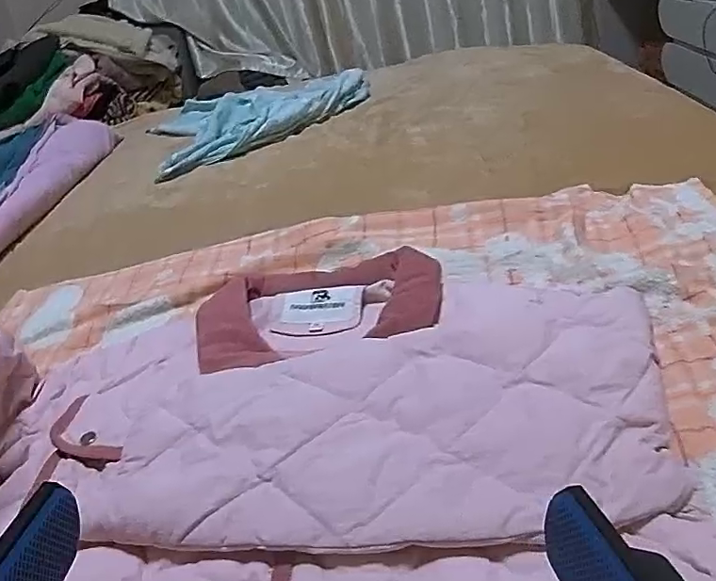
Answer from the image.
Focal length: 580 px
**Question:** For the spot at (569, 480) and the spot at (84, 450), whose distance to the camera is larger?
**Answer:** Looks like the spot at (84, 450).

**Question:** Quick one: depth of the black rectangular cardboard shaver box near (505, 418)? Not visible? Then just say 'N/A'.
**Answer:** N/A

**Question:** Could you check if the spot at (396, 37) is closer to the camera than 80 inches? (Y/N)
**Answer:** N

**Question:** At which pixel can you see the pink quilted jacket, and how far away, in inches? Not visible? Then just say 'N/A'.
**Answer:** (365, 429), 14.0 inches

